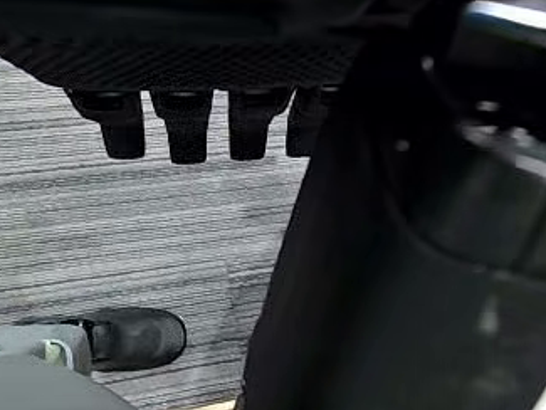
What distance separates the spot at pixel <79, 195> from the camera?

57.6 centimetres

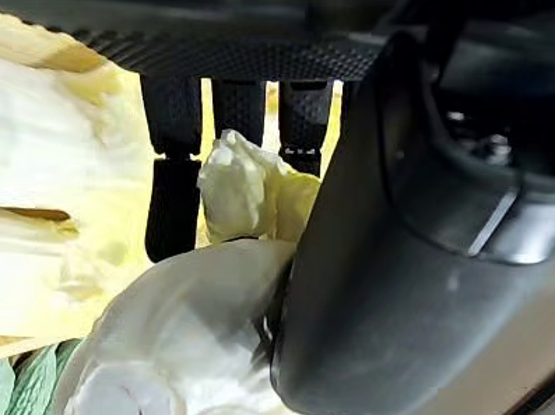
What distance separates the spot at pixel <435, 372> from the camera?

6.8 centimetres

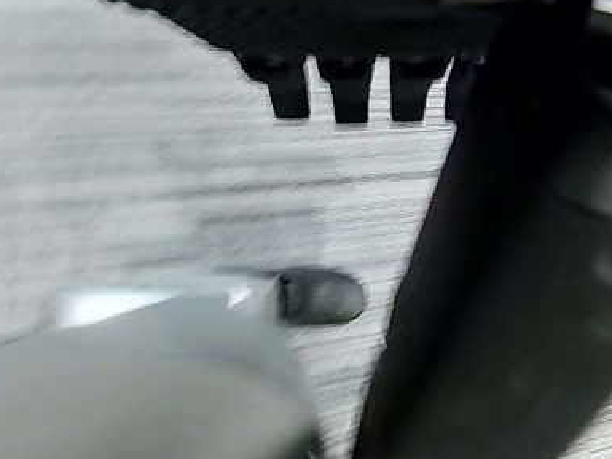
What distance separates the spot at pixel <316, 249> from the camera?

59.7 centimetres

